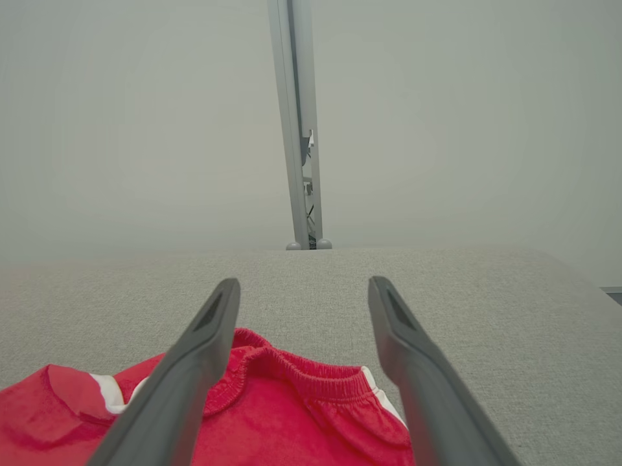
### Give the depth of the surface at (x=285, y=48) relative to the camera.
Roughly 63.7 centimetres.

### Please tell me whether the surface at (x=523, y=364) or the surface at (x=571, y=159) is farther from the camera.
The surface at (x=571, y=159).

### Work out how far the surface at (x=157, y=83) is from the camera's viewpoint.
Roughly 66.2 centimetres.

